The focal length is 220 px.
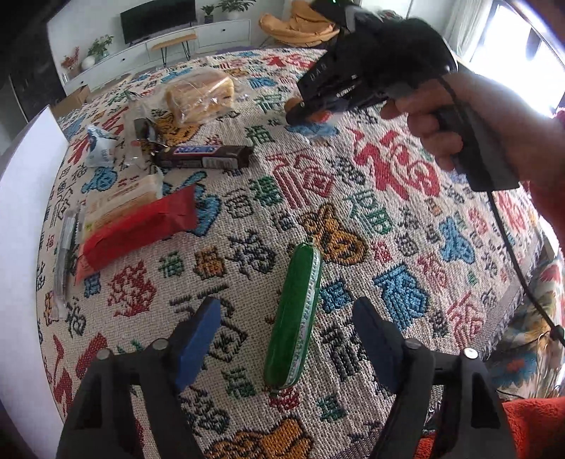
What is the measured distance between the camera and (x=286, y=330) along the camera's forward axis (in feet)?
0.38

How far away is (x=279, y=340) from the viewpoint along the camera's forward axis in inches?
4.47

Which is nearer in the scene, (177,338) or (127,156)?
(177,338)

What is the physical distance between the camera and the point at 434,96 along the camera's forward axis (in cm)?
9.6

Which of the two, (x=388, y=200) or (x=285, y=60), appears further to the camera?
(x=285, y=60)

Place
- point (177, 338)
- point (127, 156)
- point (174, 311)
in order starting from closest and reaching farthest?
point (177, 338), point (174, 311), point (127, 156)

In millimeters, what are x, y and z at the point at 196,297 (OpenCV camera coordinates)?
(-61, 37, 136)

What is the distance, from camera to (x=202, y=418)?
100mm

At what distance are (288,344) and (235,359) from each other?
0.128 feet

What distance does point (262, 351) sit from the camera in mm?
125

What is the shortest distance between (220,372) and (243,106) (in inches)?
11.26

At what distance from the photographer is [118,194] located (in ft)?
0.49

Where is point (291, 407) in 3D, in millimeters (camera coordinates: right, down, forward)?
(4, 105, 109)

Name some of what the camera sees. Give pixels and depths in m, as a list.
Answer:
- bagged bread loaf [199,96]: 0.177 m
- brown chocolate bar [203,156]: 0.171 m
- green sausage [295,317]: 0.117 m
- red packet [138,230]: 0.120 m
- pale cracker packet [122,199]: 0.145 m

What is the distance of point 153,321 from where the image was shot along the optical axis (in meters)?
0.12

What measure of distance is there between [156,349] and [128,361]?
0.048 feet

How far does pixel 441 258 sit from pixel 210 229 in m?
0.20

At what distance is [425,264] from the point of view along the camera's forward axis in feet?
0.53
